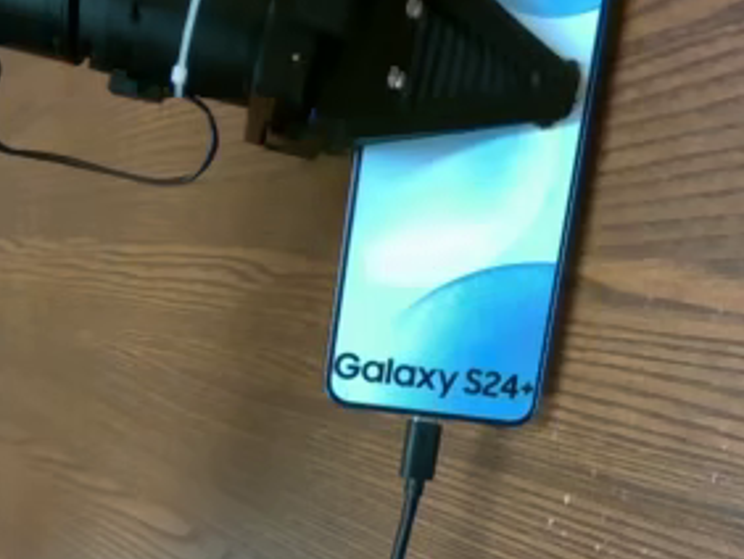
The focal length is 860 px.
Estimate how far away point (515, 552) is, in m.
0.321
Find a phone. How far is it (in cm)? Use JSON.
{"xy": [460, 209], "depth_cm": 29.8}
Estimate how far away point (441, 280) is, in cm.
30.2
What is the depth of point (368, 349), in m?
0.309
